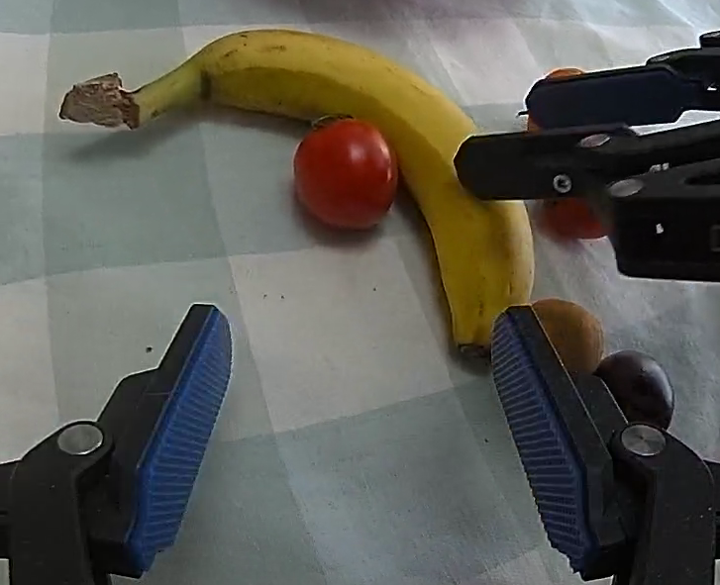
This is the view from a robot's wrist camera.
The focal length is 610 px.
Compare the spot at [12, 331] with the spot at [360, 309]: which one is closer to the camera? The spot at [12, 331]
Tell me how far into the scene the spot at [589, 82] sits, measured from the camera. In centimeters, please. 18.3 cm
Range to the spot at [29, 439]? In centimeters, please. 13.6 cm
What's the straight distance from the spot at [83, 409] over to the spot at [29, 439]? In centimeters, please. 1.7 cm
